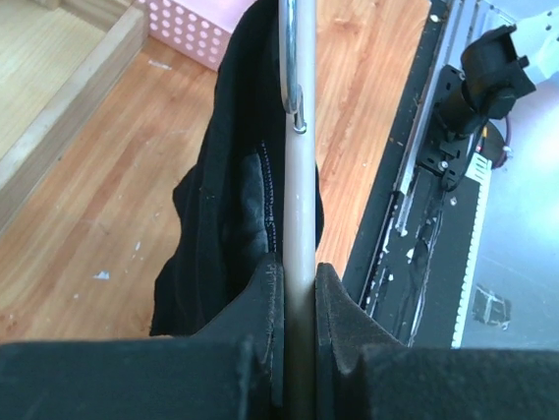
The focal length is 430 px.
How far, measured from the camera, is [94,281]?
15.86 inches

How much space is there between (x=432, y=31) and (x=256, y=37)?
24.62 inches

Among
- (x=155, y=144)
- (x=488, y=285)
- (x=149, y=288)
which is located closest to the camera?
(x=149, y=288)

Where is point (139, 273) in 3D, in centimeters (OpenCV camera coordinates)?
(-13.4, 6.2, 41.7)

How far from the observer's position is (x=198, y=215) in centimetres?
16.8

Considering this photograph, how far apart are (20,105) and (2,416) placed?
1.591 ft

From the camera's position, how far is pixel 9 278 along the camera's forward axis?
15.14 inches

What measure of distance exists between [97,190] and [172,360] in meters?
0.436

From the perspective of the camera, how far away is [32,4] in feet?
1.582

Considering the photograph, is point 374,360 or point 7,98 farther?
point 7,98

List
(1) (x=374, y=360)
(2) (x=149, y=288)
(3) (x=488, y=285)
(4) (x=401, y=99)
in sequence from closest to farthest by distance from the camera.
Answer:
(1) (x=374, y=360), (2) (x=149, y=288), (3) (x=488, y=285), (4) (x=401, y=99)

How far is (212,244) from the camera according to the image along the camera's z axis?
0.530 feet

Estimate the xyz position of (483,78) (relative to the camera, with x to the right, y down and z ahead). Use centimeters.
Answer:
(24.2, -15.6, 48.7)

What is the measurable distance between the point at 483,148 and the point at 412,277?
0.834 feet

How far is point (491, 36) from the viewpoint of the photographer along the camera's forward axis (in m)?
0.485

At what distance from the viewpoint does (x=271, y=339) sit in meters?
0.082

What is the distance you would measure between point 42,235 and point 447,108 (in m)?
0.506

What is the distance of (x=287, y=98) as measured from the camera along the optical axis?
0.137m

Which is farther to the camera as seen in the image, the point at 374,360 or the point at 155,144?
the point at 155,144

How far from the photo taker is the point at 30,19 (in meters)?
0.475

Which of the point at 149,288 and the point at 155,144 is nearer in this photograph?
the point at 149,288

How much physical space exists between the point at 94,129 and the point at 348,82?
1.077 ft

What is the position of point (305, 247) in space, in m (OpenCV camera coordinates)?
(0.008, 0.011, 0.125)
